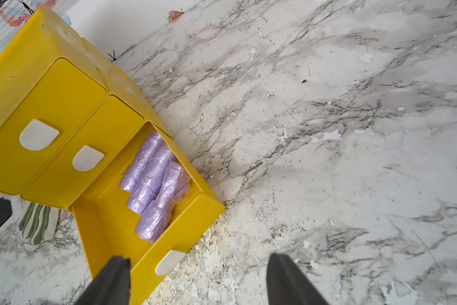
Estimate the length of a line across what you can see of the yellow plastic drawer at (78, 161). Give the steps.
True span ≈ 18.1 cm
Opposite edges: (41, 203), (128, 107)
Apparent span = √((128 - 41)² + (203 - 107)²) = 130 px
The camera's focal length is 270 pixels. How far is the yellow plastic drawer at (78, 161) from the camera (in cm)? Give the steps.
Distance from the camera = focal length · true span / apparent span = 270 · 18.1 / 130 = 37.6 cm
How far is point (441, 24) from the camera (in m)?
0.306
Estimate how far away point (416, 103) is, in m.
0.287
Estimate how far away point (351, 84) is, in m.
0.334
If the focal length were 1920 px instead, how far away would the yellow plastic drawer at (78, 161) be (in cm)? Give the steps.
Distance from the camera = focal length · true span / apparent span = 1920 · 18.1 / 130 = 267.3 cm
